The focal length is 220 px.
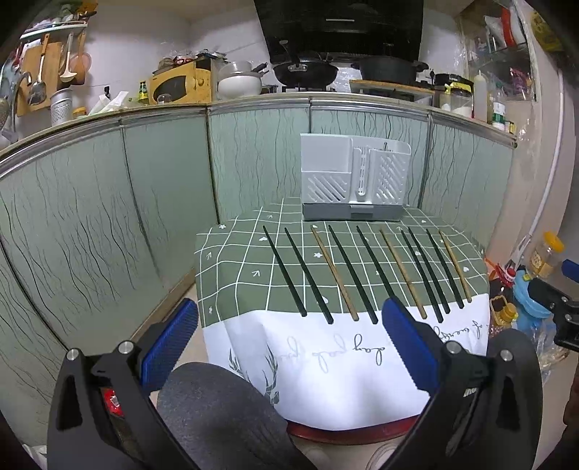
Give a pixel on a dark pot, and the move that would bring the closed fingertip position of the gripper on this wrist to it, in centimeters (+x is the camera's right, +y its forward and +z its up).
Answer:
(385,69), offset (43.1, 57.8, 79.8)

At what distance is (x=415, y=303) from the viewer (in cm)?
26.8

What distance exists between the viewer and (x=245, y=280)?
0.32 metres

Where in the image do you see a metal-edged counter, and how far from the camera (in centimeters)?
(253, 103), 75.1 centimeters

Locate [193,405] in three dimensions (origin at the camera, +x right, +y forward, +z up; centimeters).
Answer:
(-8.9, 15.0, -15.4)

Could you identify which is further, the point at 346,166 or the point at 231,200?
the point at 231,200

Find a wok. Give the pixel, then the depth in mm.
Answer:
[305,70], 779 mm

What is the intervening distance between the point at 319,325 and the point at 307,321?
16 mm

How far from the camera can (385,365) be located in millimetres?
190

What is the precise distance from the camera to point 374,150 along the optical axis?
1.334ft

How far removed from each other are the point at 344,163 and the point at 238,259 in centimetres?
28.5

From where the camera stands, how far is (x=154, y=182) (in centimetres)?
63.7

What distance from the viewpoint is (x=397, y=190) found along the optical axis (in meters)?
0.45

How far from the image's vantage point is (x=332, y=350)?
21.5 cm

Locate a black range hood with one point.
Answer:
(339, 25)

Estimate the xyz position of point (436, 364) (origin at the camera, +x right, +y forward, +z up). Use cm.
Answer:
(5.0, 5.5, -4.3)

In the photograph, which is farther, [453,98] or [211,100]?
[211,100]

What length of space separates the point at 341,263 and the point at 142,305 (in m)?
0.69

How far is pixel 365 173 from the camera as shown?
436 millimetres

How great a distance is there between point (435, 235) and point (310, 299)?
34.6 cm

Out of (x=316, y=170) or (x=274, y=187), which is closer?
(x=316, y=170)

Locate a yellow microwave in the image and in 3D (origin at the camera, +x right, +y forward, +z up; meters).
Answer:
(181, 85), at (-0.588, 0.894, 0.845)

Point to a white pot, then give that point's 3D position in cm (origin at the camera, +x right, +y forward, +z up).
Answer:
(239, 81), at (-20.0, 71.0, 63.2)
